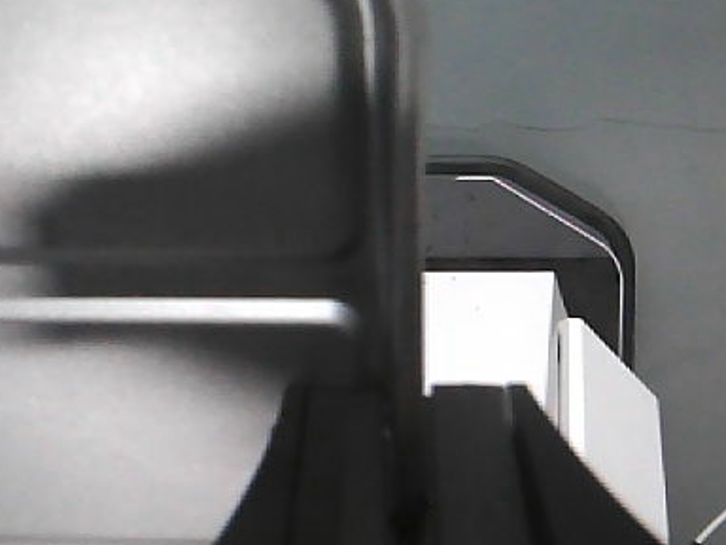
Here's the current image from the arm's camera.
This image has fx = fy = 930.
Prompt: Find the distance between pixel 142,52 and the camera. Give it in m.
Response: 0.123

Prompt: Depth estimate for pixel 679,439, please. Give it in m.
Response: 1.473

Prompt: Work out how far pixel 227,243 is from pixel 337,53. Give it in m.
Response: 0.032

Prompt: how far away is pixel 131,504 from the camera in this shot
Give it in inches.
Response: 6.4

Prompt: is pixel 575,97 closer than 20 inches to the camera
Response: No.

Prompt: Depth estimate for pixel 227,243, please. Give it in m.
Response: 0.133

